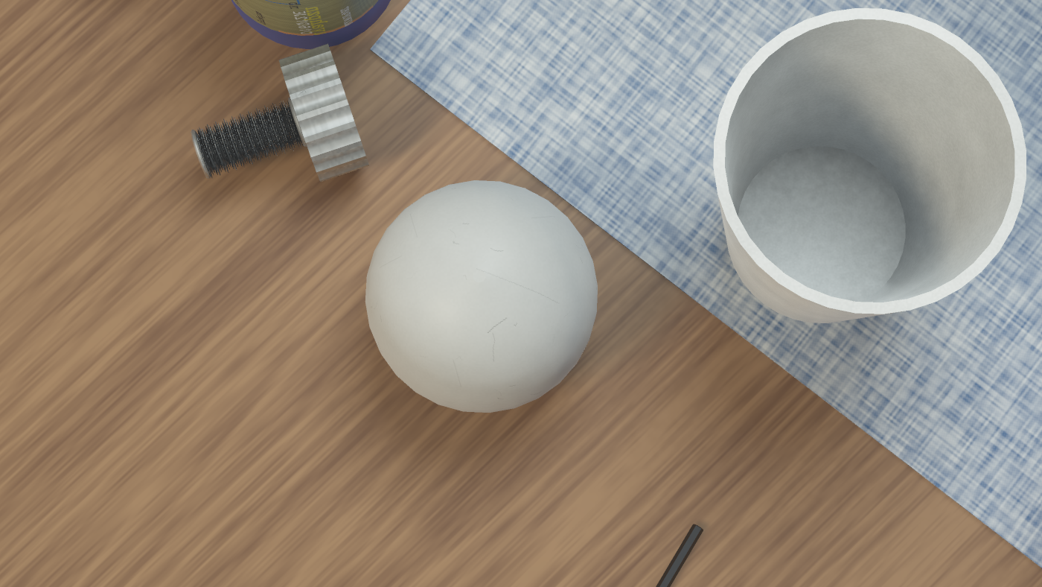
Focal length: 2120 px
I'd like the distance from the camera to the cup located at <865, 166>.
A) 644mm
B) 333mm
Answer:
A) 644mm
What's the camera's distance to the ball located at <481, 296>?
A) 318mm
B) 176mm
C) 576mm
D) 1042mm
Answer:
C) 576mm
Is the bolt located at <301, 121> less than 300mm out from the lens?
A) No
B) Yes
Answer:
A) No
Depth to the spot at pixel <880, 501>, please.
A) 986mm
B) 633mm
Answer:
B) 633mm
